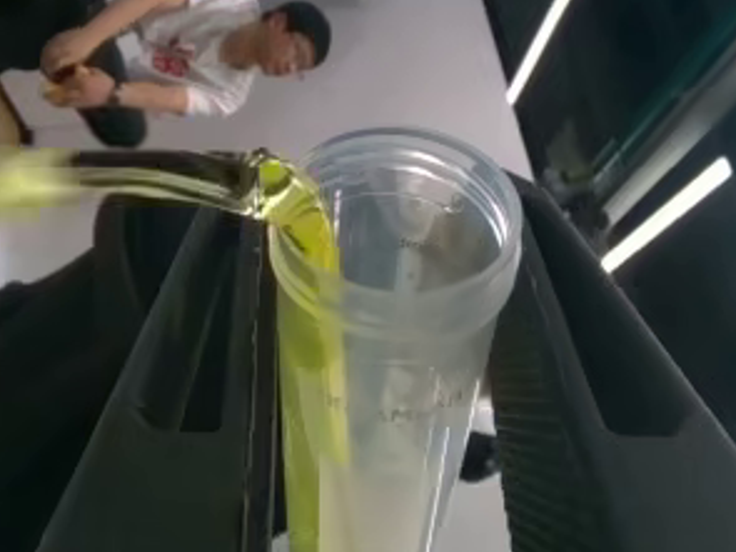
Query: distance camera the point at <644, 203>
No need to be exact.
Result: 496 centimeters
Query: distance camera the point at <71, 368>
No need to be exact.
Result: 63 centimeters
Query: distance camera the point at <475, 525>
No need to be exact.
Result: 295 centimeters
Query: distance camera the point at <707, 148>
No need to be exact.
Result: 448 centimeters
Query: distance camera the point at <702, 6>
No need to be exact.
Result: 411 centimeters
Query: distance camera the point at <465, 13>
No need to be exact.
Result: 400 centimeters
